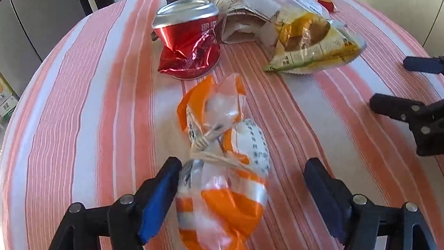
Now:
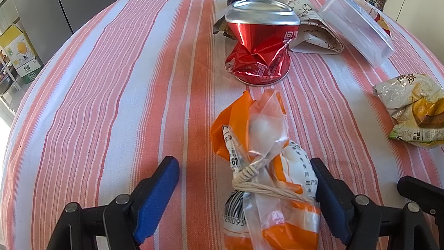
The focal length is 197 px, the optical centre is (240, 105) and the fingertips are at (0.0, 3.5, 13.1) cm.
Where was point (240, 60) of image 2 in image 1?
[164, 59]
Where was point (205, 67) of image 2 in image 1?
[147, 71]
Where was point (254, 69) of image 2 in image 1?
[181, 64]
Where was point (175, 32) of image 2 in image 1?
[124, 45]
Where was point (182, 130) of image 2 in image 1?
[129, 131]
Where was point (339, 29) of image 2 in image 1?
[268, 11]
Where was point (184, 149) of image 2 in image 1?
[131, 147]
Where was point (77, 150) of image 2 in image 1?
[53, 164]
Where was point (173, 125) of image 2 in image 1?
[122, 127]
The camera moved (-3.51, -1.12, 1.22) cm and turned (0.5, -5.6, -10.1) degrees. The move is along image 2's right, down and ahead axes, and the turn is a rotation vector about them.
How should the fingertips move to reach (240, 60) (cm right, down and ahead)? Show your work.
Same point in image 1: (164, 59)
Lens distortion: too large to triangulate
Depth by eye ~ 12.6 cm
Right of the camera = (x - centre x) * depth / focal length = (240 - 240) * 12.6 / 197 = 0.0 cm
Down from the camera = (y - centre y) * depth / focal length = (60 - 105) * 12.6 / 197 = -2.9 cm
From the fingertips = (right, down, depth) - fingertips = (0.0, -2.9, 12.6) - (0.0, 3.5, 13.1) = (0.0, -6.4, -0.5) cm
Between the fingers? no
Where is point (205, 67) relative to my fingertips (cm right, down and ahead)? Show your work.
Same point in image 1: (147, 71)
Lens distortion: too large to triangulate
Depth by eye ~ 17.2 cm
Right of the camera ~ -3.2 cm
Down from the camera ~ -3.4 cm
From the fingertips = (right, down, depth) - fingertips = (-3.2, -3.4, 17.2) - (0.0, 3.5, 13.1) = (-3.2, -6.9, 4.1) cm
Between the fingers? no
